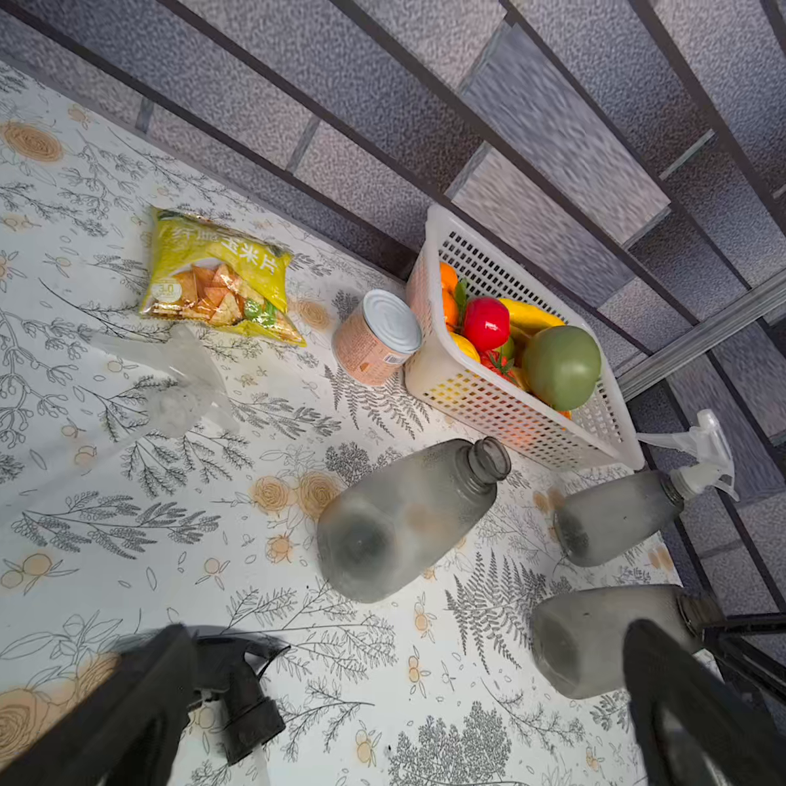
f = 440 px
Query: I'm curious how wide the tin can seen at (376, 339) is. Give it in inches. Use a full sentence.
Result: From the image, the width of the tin can seen at (376, 339) is estimated at 3.6 in.
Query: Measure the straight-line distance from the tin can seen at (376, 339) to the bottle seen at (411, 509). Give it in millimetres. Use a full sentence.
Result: The bottle seen at (411, 509) lies at a distance from the tin can seen at (376, 339) of about 190 mm.
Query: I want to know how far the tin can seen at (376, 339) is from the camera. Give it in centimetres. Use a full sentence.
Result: The tin can seen at (376, 339) has a depth from the camera of 42.4 cm.
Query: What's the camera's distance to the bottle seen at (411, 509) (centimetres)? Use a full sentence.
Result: The z-distance from the camera to the bottle seen at (411, 509) is 27.7 cm.
